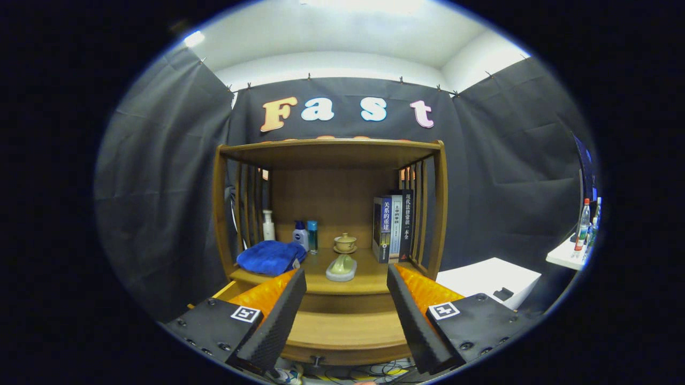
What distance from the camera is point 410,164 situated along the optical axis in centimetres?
58.0

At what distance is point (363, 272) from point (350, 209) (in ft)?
1.093

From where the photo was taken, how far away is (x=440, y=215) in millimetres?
372

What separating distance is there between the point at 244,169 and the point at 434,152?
620 millimetres

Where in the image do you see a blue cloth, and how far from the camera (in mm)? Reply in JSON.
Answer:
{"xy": [269, 256], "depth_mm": 464}

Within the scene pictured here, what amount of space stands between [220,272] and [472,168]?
2.299 meters

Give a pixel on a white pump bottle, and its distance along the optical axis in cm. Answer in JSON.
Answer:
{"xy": [268, 224], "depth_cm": 64.6}

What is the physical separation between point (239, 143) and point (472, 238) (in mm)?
2230

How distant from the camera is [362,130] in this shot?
1.292 m

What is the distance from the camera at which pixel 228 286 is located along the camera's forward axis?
13.75 inches

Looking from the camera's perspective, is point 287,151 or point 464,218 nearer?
point 287,151

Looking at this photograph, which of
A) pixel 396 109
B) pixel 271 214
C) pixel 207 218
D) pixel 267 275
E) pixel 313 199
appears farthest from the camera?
pixel 396 109

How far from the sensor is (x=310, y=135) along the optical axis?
1276 mm

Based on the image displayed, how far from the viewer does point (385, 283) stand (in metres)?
0.413

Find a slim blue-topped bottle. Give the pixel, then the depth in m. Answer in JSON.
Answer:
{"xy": [312, 235], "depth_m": 0.669}

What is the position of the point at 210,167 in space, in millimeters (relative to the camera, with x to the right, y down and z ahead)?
(-993, -273, 980)

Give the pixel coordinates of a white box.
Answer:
(489,281)

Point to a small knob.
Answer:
[317,362]

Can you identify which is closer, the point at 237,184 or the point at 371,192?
the point at 237,184

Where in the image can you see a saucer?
(349, 252)

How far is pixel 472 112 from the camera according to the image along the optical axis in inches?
45.50

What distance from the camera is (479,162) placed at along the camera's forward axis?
1181 millimetres

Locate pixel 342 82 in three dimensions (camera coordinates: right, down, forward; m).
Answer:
(-0.036, -1.279, 1.303)
